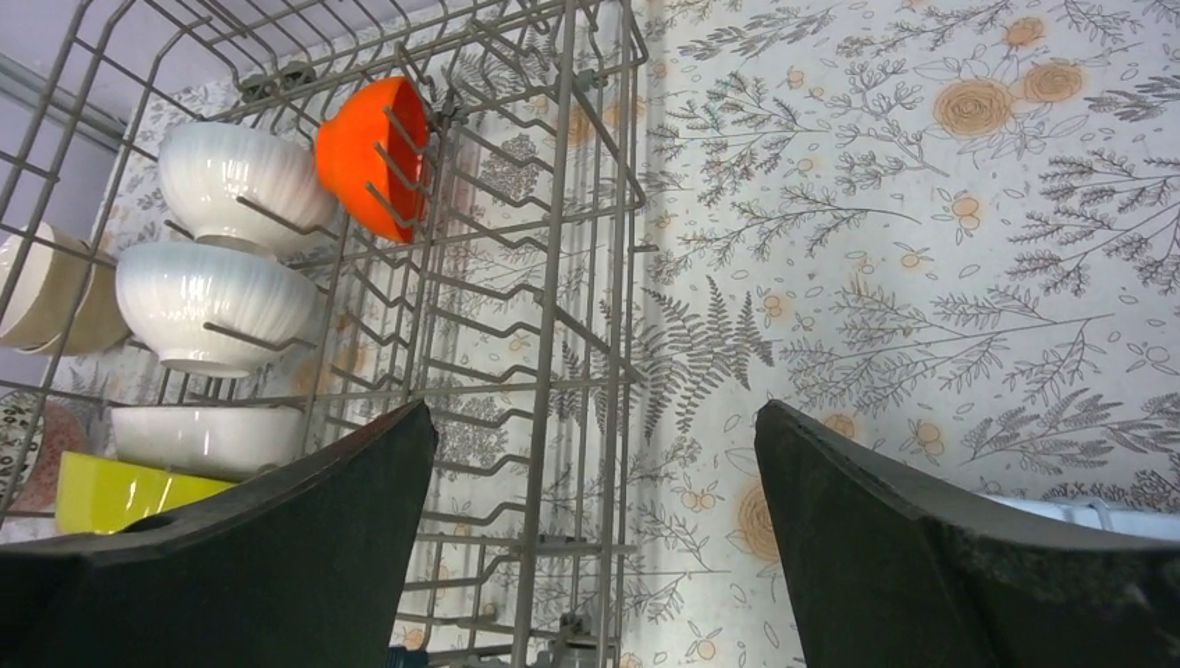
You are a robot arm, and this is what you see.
Query: Which half, top or bottom, does the orange bowl at (349,163) occupy after the frame is given a three-quarter turn anticlockwise?
Result: top
Query: If a pan meant to centre the yellow-green bowl at (112,493) went the right way but far too far, which edge of the view would the yellow-green bowl at (112,493) drift toward, right or left?
Result: right
